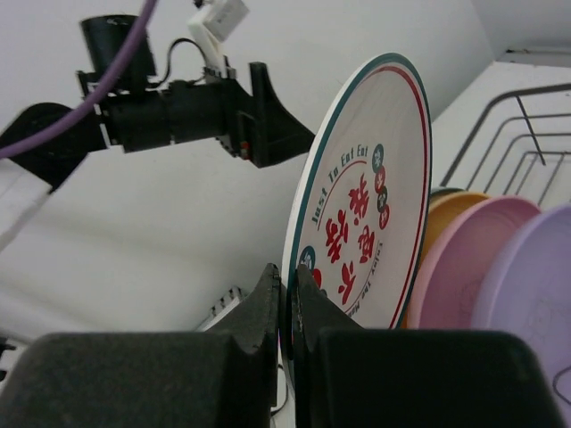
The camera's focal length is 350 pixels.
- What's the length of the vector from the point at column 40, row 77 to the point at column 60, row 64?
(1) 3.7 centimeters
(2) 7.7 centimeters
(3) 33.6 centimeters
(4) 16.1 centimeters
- 1
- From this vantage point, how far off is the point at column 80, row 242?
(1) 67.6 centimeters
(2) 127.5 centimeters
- 1
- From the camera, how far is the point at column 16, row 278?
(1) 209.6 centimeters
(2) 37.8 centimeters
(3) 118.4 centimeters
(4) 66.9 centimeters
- 4
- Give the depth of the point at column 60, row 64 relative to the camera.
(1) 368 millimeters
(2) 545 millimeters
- 2
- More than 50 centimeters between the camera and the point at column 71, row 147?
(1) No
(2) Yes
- 1
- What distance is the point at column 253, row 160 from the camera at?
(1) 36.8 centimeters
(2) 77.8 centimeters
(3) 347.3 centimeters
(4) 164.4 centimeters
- 1
